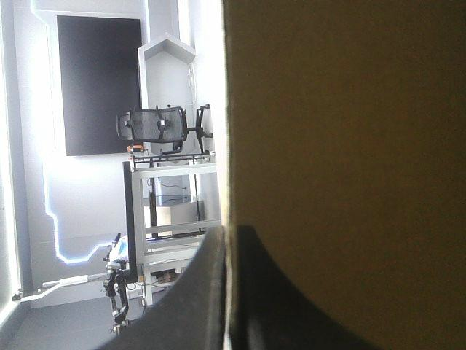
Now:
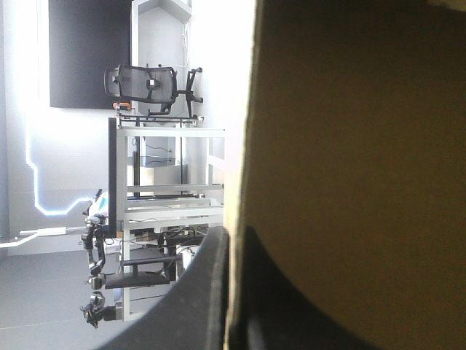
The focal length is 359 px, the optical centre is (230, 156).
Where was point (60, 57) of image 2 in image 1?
[73, 108]
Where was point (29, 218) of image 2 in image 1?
[51, 268]
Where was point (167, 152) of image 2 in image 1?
[182, 189]
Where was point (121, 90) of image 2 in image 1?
[134, 133]
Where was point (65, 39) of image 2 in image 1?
[77, 90]
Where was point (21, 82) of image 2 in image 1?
[38, 134]
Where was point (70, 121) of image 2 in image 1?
[86, 168]
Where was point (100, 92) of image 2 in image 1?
[114, 138]
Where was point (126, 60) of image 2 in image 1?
[136, 104]
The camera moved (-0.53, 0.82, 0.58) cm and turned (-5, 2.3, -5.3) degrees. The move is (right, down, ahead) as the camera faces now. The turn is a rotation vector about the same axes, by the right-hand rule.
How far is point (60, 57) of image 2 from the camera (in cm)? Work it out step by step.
In image 1: (73, 108)
Lens distortion: small
Corrected for the turn = (73, 108) rotated by (5, -2.3, 5.3) degrees = (59, 59)
Shift in y = 59 − 57 = 2 px, too small to triangulate
Depth by eye ≈ 351.5 cm
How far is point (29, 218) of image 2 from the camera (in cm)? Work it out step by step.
In image 1: (51, 268)
Lens distortion: small
Corrected for the turn = (51, 268) rotated by (5, -2.3, 5.3) degrees = (28, 219)
Shift in x = 28 − 29 = -1 px, too small to triangulate
Depth by eye ≈ 360.6 cm
